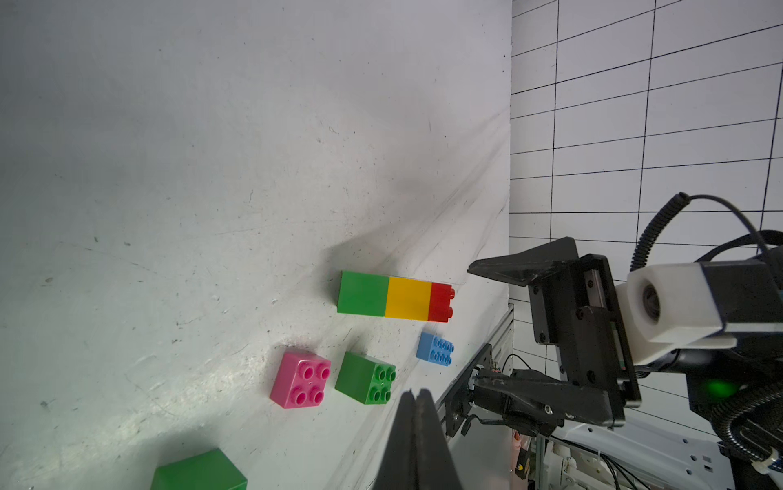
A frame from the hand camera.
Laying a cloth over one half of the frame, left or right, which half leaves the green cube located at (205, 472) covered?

left

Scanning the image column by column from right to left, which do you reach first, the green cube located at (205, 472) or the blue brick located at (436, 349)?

the blue brick

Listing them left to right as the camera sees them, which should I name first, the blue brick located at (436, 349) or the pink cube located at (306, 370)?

the pink cube

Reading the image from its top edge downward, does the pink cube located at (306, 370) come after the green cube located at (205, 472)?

no

